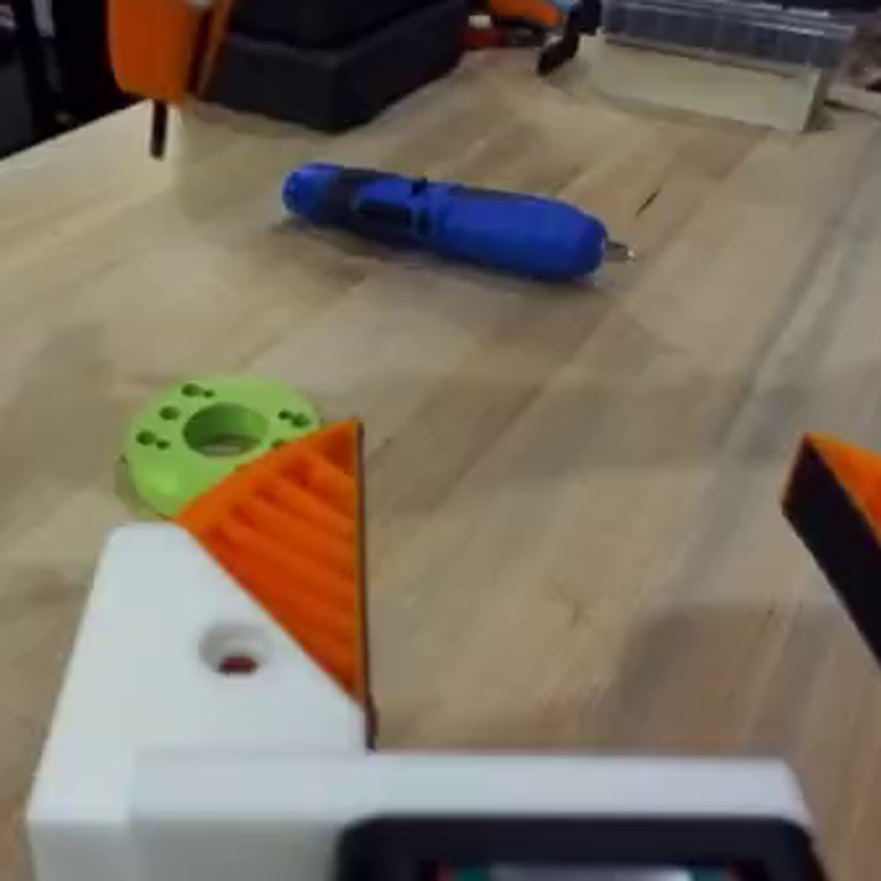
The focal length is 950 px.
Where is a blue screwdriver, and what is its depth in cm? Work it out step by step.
Location: (535, 238)
Opposite edges: (286, 195), (628, 252)
Apparent size = √((628 − 286)² + (252 − 195)²) = 347 px
True size ≈ 21.9 cm
Depth = focal length × true size ÷ apparent size = 950 × 21.9 ÷ 347 = 60.0 cm
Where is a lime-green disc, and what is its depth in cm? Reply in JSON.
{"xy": [222, 415], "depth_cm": 44.3}
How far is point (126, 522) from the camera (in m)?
0.407
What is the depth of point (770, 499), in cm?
42.7
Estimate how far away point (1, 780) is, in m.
0.312
